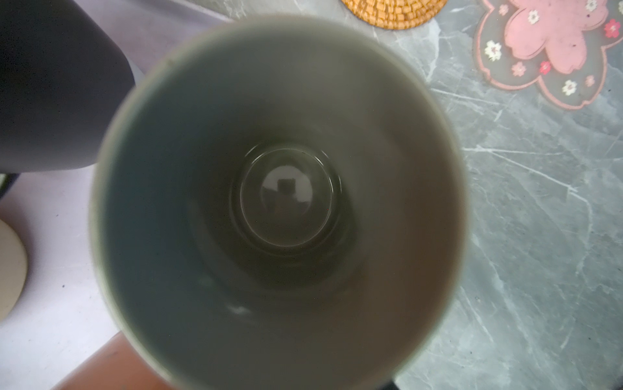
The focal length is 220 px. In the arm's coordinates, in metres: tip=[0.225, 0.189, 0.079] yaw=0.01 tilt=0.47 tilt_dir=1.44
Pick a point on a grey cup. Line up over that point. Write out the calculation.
Grey cup: at (334, 309)
Where the gripper would land: (295, 261)
Gap right in the image ≈ 0.012 m
Gap up in the image ≈ 0.009 m (measured in the arm's xy plane; from this camera angle, the point appears below the landing spot)
Image right, in the arm's axes = (cos(yaw), sin(yaw)) = (cos(0.01), sin(0.01)) = (1.000, 0.010)
Image up, in the arm's axes = (-sin(yaw), cos(yaw)) = (-0.010, 1.000)
Move = gap right × image right + gap up × image up = 0.012 × (1.000, 0.010) + 0.009 × (-0.010, 1.000) = (0.012, 0.009) m
Goal = tip + move = (0.225, 0.189) + (0.012, 0.009) = (0.237, 0.198) m
Length of the move = √(0.012² + 0.009²) = 0.015 m
Lined up before the move (within 0.02 m)? 0.015 < 0.02, so yes
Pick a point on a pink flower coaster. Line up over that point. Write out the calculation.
Pink flower coaster: at (542, 42)
Where the gripper would land: (295, 261)
Gap right in the image ≈ 0.205 m
Gap up in the image ≈ 0.161 m
Image right, in the arm's axes = (cos(yaw), sin(yaw)) = (cos(0.01), sin(0.01)) = (1.000, 0.010)
Image up, in the arm's axes = (-sin(yaw), cos(yaw)) = (-0.010, 1.000)
Move = gap right × image right + gap up × image up = 0.205 × (1.000, 0.010) + 0.161 × (-0.010, 1.000) = (0.203, 0.163) m
Goal = tip + move = (0.225, 0.189) + (0.203, 0.163) = (0.428, 0.352) m
Length of the move = √(0.203² + 0.163²) = 0.260 m
Lined up before the move (within 0.02 m)? 0.260 ≥ 0.02, so no
